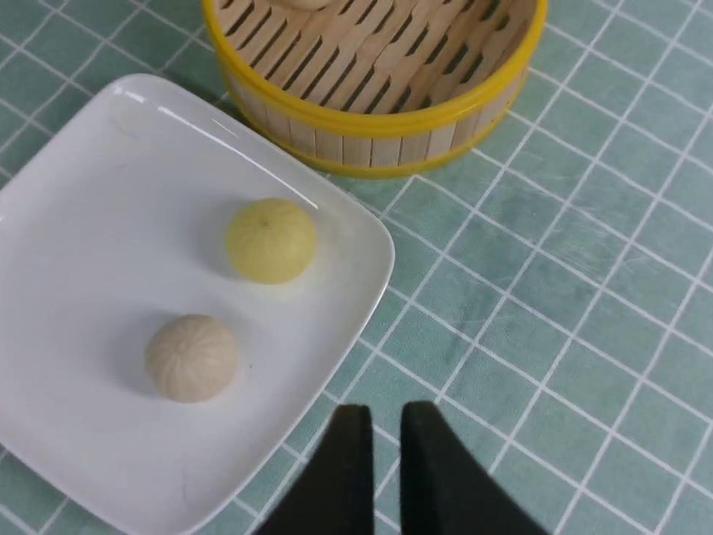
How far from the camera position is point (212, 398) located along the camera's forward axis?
1.342 ft

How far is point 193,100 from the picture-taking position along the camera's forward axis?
470mm

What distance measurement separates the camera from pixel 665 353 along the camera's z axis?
420mm

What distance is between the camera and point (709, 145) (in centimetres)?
47.6

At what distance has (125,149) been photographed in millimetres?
473

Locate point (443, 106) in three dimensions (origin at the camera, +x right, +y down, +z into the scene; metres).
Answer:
(0.053, -0.097, 0.410)

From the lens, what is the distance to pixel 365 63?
0.47m

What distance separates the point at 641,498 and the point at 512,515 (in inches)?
14.06

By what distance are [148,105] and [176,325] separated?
0.18 metres

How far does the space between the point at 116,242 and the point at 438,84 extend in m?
0.24

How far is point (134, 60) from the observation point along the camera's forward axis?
525 mm

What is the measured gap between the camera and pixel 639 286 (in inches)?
17.25

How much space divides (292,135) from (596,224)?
21.2cm

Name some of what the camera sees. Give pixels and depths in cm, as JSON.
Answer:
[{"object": "bamboo steamer", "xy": [371, 123], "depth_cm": 40.9}, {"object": "white plate", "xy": [51, 259], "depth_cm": 44.7}, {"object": "browner tan bun", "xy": [191, 357], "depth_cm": 37.5}, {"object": "yellow bun", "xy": [269, 239], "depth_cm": 40.1}]

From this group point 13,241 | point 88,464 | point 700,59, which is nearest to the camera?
point 88,464

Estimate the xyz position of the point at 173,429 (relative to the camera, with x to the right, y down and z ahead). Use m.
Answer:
(-0.110, 0.098, 0.404)

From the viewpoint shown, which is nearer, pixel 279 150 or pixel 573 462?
pixel 573 462

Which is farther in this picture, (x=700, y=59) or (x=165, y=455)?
(x=700, y=59)
